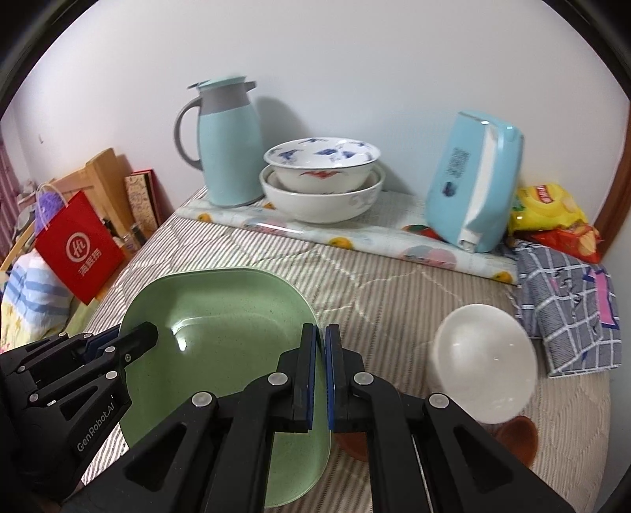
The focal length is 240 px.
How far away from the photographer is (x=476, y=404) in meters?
0.18

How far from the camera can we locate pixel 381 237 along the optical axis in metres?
0.33

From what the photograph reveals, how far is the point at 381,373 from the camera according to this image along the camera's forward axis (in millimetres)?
228

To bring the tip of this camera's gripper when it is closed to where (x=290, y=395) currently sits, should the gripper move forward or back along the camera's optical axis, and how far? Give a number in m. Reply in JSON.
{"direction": "back", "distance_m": 0.056}

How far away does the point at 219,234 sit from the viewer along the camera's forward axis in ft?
1.26

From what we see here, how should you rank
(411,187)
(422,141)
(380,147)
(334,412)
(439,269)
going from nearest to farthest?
(334,412) → (439,269) → (422,141) → (380,147) → (411,187)

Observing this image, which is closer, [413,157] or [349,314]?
[349,314]

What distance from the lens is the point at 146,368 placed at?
0.13 meters

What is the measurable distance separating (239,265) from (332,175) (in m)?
0.18

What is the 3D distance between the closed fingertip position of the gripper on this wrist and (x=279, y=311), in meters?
0.03

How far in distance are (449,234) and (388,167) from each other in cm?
19.1

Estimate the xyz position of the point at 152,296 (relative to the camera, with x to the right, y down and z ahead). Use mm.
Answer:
(-116, 19, 138)

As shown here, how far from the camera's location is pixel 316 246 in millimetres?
352

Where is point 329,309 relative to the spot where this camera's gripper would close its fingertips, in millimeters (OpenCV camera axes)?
(10, 12, 153)

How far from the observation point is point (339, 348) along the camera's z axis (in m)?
0.10

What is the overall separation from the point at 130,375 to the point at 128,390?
1.1 cm

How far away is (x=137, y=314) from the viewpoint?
13.0cm

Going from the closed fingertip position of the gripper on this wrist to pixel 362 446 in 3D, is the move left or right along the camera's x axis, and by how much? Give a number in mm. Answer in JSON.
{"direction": "right", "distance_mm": 35}

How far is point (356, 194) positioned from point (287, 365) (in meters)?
0.26

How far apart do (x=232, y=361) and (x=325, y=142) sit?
407 mm

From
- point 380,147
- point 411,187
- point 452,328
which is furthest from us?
point 411,187

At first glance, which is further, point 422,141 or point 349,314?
point 422,141

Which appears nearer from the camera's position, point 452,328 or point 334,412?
point 334,412

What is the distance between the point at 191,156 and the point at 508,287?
747 mm

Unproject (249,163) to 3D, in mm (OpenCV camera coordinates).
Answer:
(-125, -185, 388)

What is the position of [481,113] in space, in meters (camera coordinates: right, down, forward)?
(0.214, -0.207, 0.220)

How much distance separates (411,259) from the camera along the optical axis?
314 millimetres
